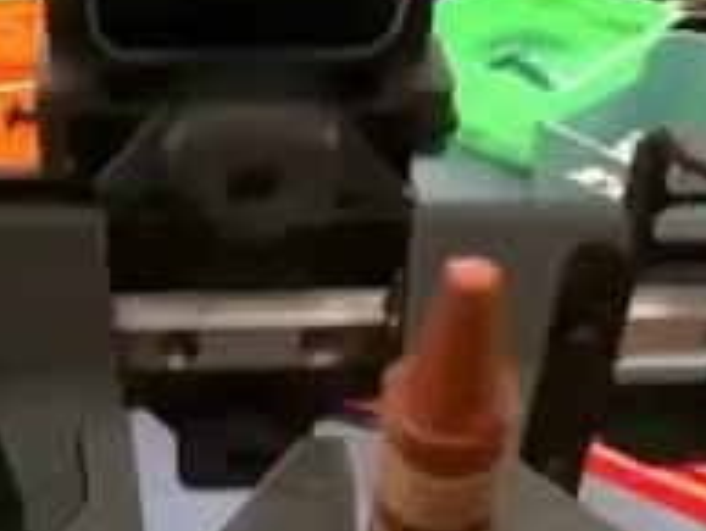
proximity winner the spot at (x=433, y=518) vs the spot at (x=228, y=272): The spot at (x=433, y=518).
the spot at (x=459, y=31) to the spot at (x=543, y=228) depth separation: 58 centimetres.
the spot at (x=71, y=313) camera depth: 14 centimetres.
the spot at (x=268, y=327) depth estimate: 17 centimetres.
